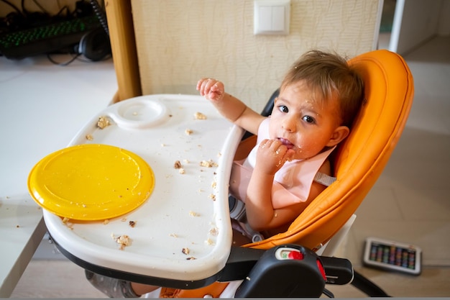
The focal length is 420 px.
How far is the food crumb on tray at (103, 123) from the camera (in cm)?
88.9
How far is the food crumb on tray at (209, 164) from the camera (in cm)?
80.1
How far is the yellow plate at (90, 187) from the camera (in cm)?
72.3
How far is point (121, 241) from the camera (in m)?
0.635
